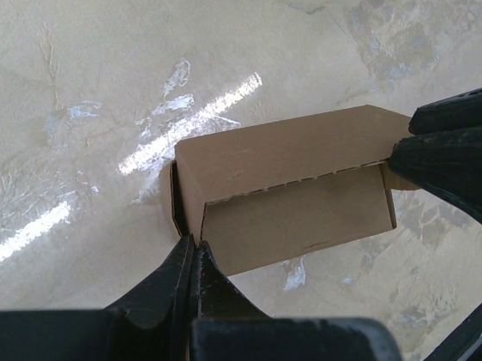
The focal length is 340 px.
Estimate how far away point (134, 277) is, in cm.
24.8
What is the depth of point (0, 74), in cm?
23.1
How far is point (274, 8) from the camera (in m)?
0.273
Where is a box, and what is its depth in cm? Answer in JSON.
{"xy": [256, 218], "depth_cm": 16.5}
